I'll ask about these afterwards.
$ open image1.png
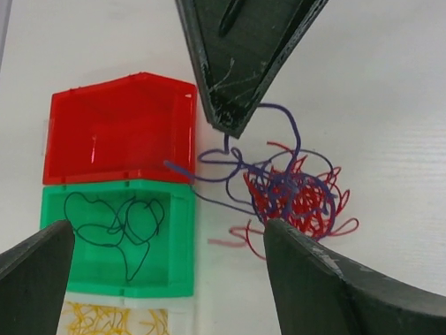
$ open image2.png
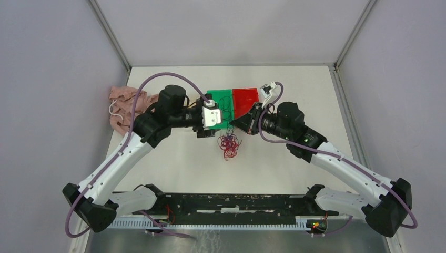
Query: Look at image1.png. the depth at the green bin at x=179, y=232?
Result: roughly 41 cm
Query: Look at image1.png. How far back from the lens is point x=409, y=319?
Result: roughly 6 cm
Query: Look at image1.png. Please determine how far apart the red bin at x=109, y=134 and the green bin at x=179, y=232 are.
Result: roughly 19 cm
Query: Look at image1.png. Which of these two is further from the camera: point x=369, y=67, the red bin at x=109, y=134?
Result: the red bin at x=109, y=134
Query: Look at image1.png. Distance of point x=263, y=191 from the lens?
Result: roughly 43 cm
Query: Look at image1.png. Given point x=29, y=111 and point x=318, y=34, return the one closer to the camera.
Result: point x=318, y=34
